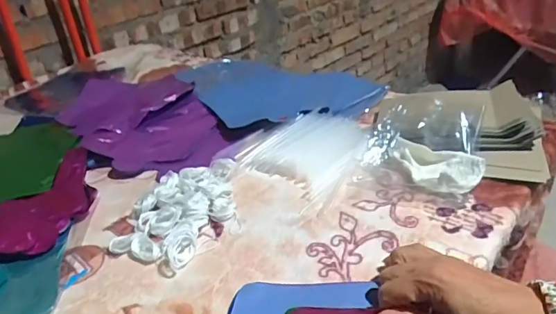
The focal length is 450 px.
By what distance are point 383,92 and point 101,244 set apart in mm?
474

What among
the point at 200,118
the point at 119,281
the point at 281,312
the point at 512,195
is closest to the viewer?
the point at 281,312

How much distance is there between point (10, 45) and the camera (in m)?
0.95

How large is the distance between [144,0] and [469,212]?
3.207 ft

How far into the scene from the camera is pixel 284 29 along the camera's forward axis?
154.8 centimetres

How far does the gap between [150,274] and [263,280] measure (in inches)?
4.47

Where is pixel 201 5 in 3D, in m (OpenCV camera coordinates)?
(-0.211, -0.416, 1.233)

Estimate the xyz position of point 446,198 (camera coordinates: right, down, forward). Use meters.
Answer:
(0.183, 0.045, 0.489)

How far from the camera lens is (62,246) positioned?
0.49 m

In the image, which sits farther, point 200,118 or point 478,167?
point 200,118

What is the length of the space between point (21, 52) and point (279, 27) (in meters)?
0.82

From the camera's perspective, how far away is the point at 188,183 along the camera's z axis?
554 millimetres

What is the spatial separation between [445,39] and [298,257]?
2.56 metres

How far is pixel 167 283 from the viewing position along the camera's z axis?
1.405ft

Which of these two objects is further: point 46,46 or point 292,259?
point 46,46

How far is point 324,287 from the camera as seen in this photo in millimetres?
396

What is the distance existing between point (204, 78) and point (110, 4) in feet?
1.18

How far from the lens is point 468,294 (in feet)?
1.04

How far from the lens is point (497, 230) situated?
449 mm

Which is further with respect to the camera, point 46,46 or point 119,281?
point 46,46

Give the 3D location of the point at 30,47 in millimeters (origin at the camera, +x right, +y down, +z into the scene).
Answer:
(-563, -249, 1022)

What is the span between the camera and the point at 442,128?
56.6cm

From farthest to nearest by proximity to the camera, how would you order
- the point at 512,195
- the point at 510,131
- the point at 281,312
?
the point at 510,131 → the point at 512,195 → the point at 281,312
